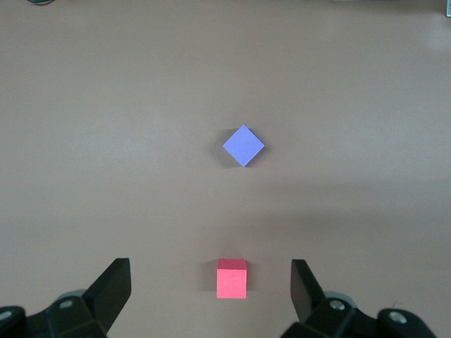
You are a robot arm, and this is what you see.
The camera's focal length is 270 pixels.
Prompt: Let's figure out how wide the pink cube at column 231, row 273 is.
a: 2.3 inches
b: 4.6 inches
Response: a: 2.3 inches

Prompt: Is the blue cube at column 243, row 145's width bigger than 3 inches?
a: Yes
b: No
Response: b: No

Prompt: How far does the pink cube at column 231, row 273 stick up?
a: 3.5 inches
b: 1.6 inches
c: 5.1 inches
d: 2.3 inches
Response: d: 2.3 inches

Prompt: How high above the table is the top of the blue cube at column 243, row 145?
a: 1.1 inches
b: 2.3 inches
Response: b: 2.3 inches

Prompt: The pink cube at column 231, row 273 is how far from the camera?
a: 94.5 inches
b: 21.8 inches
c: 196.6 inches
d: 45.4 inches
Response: b: 21.8 inches

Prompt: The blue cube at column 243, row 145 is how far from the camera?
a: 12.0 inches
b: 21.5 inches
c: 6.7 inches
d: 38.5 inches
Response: b: 21.5 inches

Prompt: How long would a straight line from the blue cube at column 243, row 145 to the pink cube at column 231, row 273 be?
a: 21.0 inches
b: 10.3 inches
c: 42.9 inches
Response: b: 10.3 inches

